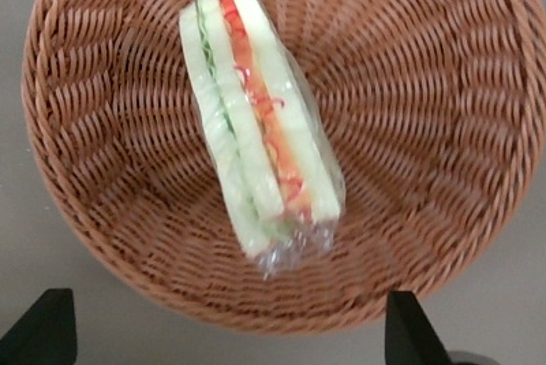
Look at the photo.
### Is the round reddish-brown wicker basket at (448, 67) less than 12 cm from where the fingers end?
No.

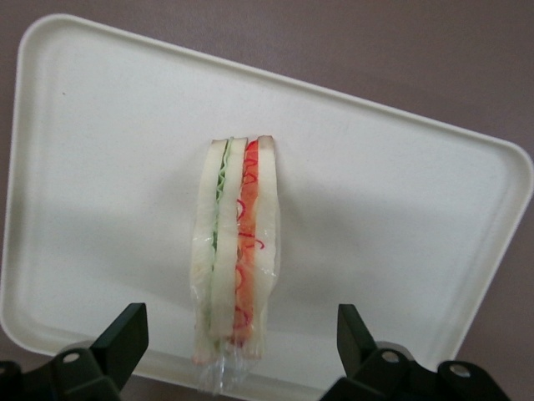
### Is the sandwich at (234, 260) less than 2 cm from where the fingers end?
No.

